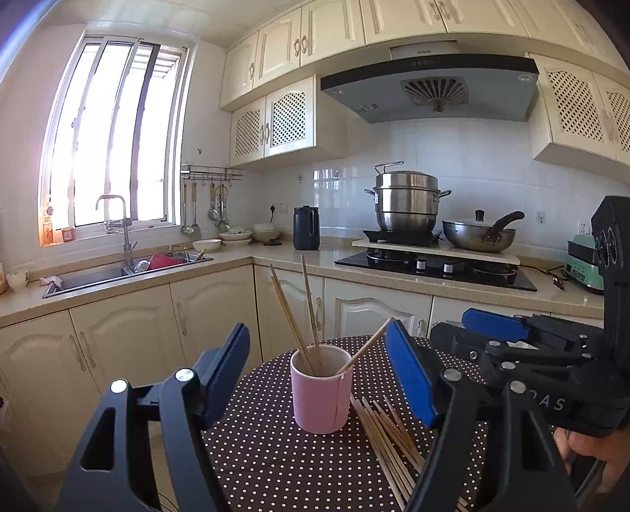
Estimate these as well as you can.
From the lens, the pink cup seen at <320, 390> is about 0.3 metres away.
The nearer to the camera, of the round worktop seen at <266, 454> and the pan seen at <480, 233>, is the round worktop.
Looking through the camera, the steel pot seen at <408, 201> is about 0.9 metres away.
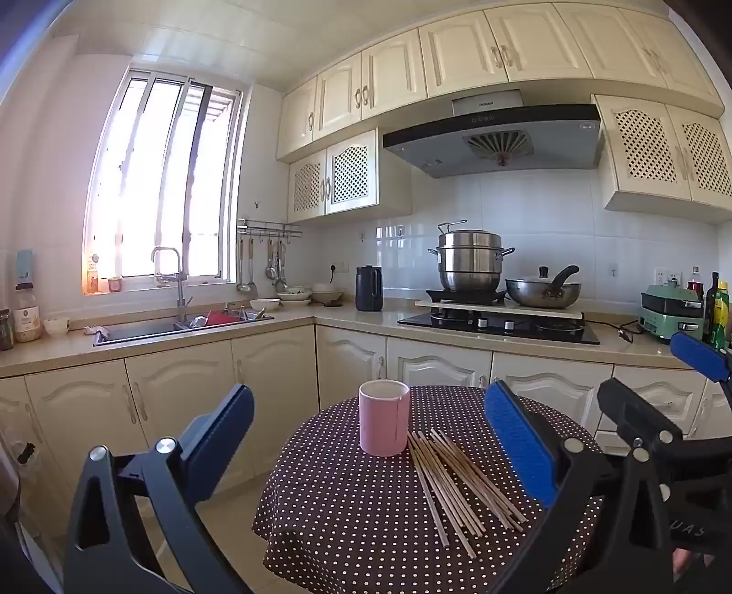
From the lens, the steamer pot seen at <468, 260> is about 1.0 metres away.
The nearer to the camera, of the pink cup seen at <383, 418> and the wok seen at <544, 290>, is the pink cup.
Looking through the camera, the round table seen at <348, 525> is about 0.3 metres away.
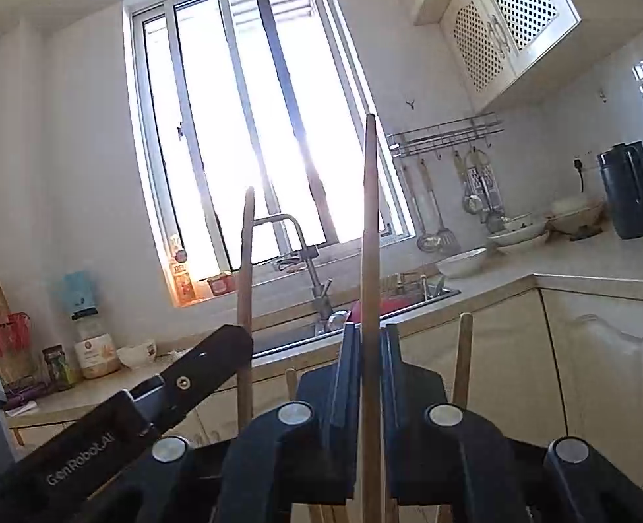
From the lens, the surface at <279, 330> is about 1.3 metres away.
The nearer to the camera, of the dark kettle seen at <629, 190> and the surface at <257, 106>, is the dark kettle seen at <629, 190>.
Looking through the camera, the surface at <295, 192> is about 1.6 metres away.
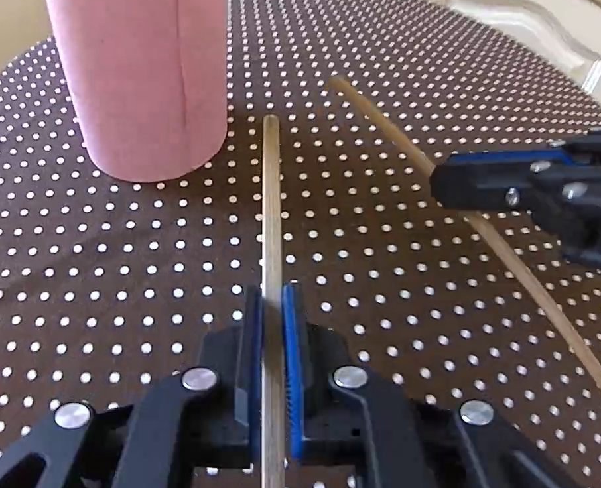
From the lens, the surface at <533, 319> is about 0.2 metres away.
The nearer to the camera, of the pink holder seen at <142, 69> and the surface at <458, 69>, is the pink holder seen at <142, 69>.
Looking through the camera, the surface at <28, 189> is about 0.2 metres away.
